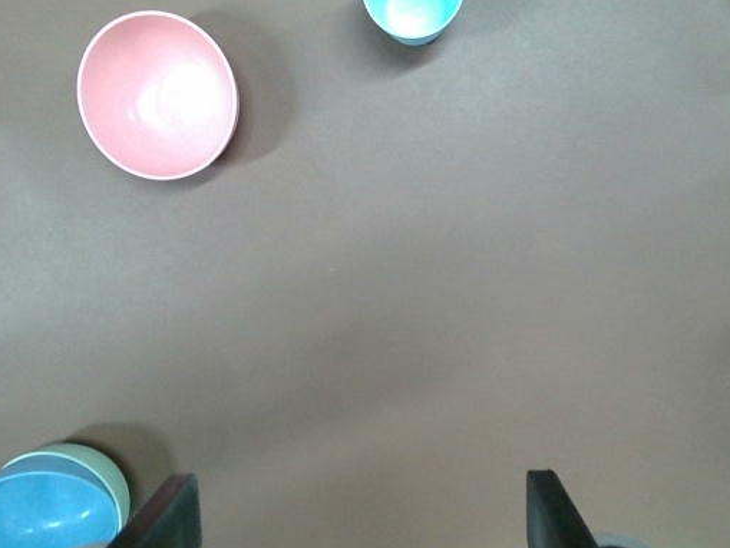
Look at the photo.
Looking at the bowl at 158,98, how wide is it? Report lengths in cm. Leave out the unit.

13.4

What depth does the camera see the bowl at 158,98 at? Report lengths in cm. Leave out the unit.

49.4

